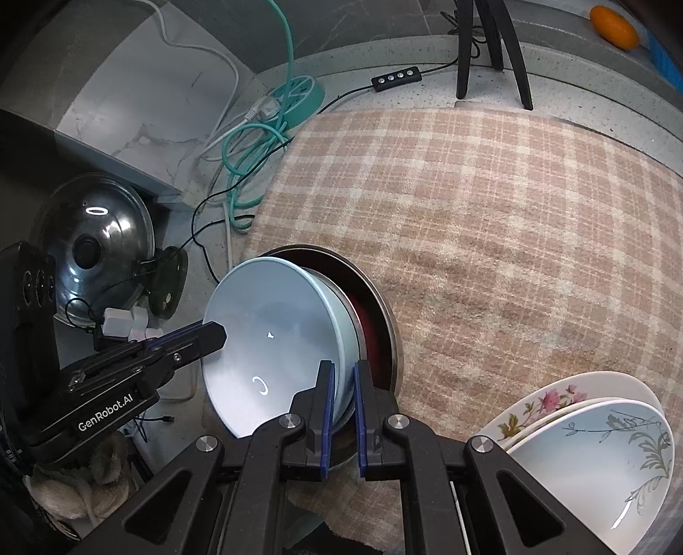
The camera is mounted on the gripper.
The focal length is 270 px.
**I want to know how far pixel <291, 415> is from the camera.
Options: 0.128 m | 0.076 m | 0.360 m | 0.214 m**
0.076 m

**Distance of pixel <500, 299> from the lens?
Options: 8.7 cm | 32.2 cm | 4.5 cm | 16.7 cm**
16.7 cm

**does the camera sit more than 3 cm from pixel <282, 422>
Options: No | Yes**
Yes

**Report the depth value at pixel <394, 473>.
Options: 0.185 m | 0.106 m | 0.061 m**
0.061 m

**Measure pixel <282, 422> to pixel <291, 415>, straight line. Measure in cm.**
0.4 cm

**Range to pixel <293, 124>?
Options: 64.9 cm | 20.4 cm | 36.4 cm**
36.4 cm

